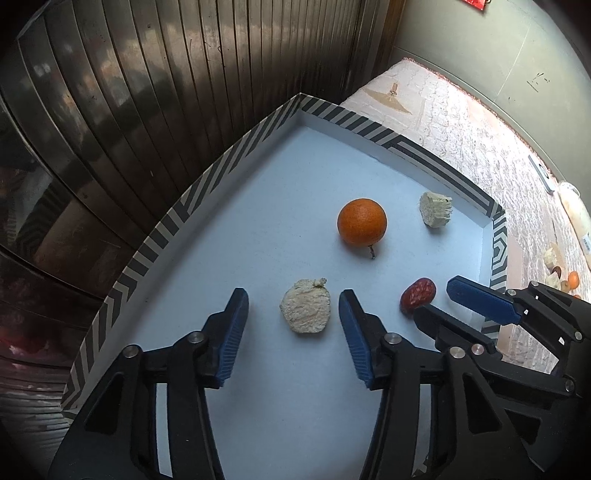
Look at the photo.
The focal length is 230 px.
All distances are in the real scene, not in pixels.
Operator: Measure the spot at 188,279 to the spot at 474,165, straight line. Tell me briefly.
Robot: It's about 13.5 inches.
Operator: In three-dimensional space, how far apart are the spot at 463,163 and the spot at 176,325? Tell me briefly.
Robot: roughly 13.3 inches
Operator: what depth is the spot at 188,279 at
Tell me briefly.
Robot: Somewhere near 5.5 inches.
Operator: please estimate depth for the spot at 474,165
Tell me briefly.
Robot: Roughly 8.5 inches from the viewpoint.
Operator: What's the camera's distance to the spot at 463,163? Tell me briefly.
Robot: 8.4 inches, roughly.
